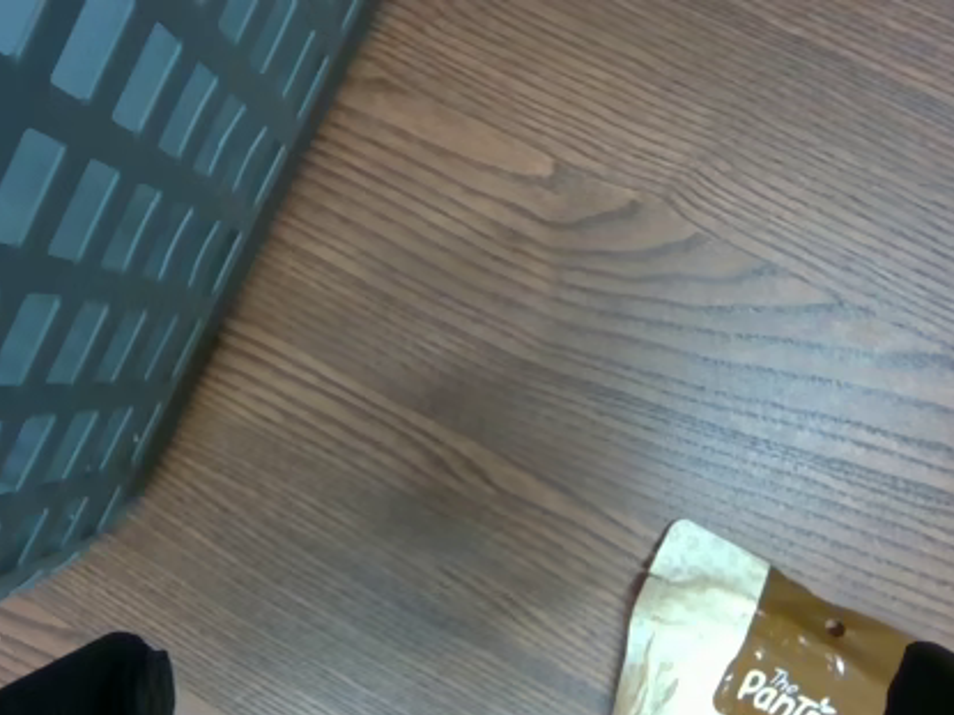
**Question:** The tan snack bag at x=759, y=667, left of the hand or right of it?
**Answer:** right

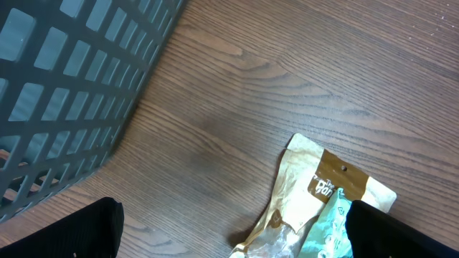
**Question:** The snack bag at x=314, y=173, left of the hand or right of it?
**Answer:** right

